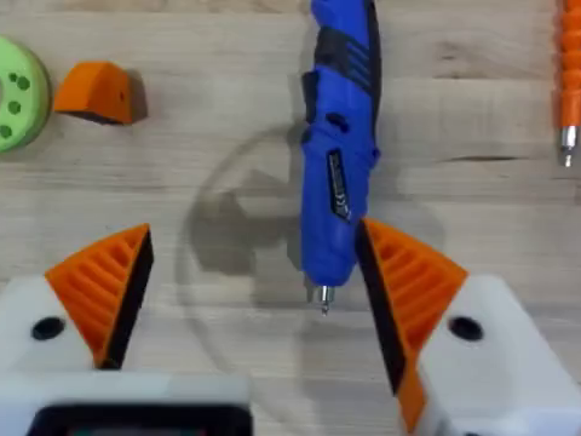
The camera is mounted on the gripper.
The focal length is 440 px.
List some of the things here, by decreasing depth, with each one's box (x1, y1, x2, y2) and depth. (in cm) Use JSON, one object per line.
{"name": "blue electric screwdriver", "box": [300, 0, 381, 315], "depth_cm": 30.0}
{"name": "orange plastic part", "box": [54, 62, 133, 125], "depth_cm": 28.1}

